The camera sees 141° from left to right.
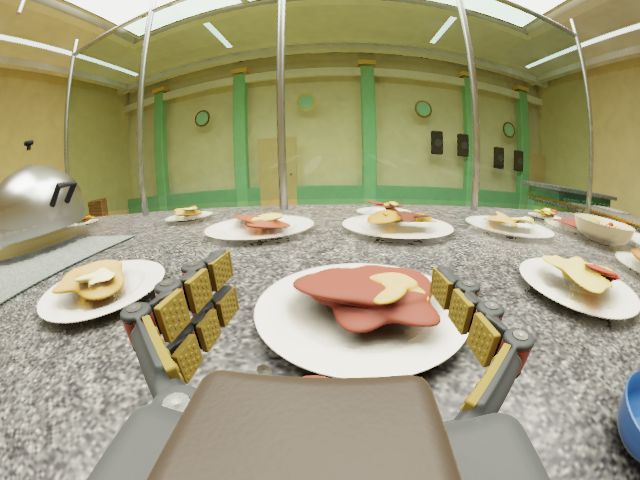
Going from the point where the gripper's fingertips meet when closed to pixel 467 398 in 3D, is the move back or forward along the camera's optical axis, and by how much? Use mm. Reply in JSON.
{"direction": "back", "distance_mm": 106}

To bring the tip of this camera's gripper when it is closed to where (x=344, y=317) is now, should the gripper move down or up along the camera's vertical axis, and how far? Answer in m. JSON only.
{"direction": "down", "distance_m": 0.080}

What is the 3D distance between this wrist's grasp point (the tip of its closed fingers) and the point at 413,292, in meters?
0.236

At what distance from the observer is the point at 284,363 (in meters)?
0.312

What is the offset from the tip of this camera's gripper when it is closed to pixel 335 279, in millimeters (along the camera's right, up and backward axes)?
(17, -37, -251)

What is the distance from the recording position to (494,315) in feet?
0.323

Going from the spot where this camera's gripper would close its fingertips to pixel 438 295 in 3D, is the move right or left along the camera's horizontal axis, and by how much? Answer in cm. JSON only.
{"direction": "right", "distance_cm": 6.6}

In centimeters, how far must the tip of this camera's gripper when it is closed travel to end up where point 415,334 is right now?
24.6

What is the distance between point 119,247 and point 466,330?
113.9cm

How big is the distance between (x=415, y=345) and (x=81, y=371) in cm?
48.1

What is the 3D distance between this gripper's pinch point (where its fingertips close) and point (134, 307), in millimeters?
117

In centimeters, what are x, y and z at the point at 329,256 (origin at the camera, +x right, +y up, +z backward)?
(2.6, -4.5, -71.4)

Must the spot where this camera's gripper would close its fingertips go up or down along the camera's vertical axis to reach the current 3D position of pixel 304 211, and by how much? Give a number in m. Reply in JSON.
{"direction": "up", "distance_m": 0.185}

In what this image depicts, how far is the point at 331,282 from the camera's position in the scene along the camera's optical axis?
15.80 inches

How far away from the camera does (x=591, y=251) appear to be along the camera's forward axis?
628 millimetres

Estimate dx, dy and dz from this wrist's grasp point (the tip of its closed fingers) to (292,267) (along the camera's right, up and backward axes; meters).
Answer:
(-0.076, -0.041, -0.474)

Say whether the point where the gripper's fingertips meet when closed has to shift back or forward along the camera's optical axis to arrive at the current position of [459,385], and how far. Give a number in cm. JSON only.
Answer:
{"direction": "forward", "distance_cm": 8.1}

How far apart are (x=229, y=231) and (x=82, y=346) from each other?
2.416 feet

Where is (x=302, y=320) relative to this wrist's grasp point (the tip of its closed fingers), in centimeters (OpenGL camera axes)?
(-3.5, -9.9, -22.9)

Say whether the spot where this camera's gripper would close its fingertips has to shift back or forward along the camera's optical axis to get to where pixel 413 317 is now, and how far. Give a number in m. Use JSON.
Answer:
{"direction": "forward", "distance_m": 0.150}
